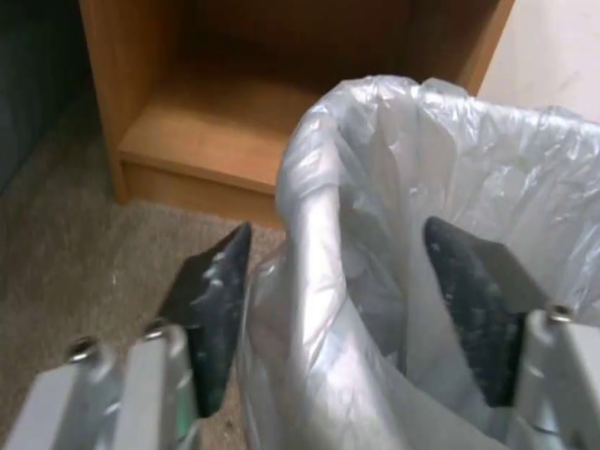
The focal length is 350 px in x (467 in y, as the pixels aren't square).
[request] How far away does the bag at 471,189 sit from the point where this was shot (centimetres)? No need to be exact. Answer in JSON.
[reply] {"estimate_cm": 16}
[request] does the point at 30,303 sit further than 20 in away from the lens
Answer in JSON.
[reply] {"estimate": false}
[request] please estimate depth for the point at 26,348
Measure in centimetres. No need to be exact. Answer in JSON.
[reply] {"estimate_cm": 36}
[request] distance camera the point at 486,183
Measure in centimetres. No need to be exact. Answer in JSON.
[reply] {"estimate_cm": 16}
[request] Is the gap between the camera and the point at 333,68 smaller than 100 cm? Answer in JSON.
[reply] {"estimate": true}
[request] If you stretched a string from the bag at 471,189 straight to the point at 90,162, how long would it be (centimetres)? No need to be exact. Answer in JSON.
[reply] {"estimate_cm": 50}
